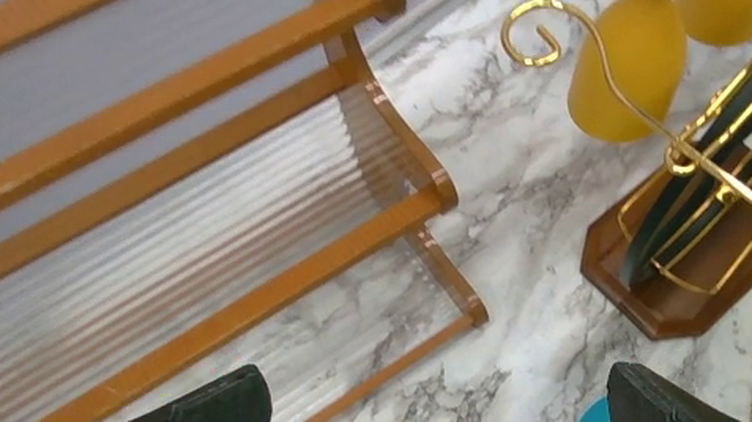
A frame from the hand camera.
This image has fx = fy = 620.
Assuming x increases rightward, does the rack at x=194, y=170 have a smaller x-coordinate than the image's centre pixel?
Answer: yes
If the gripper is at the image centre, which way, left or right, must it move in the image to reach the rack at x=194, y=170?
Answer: left
